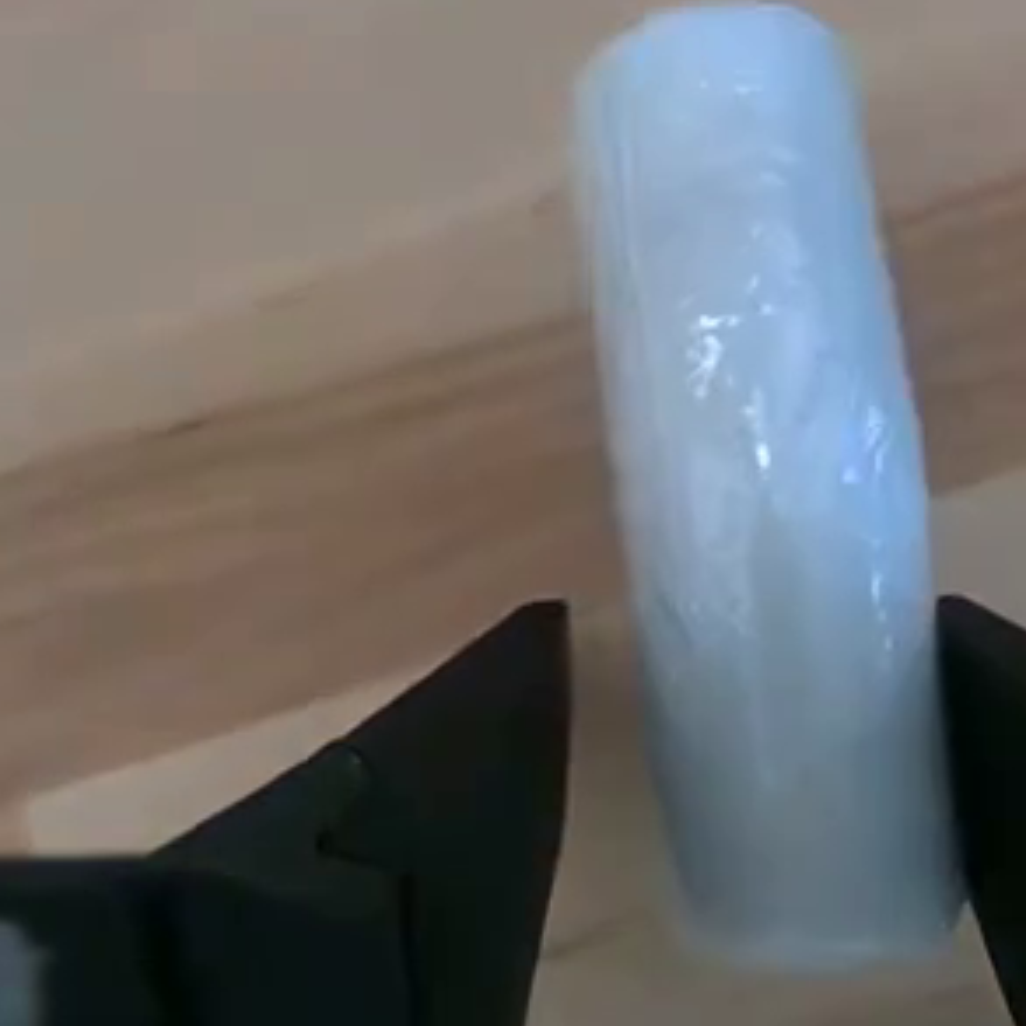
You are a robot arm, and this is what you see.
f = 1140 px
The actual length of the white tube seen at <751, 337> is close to 8.3 cm.
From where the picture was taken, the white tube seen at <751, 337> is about 9.5 cm away.
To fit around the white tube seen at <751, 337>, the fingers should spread 2.7 cm.
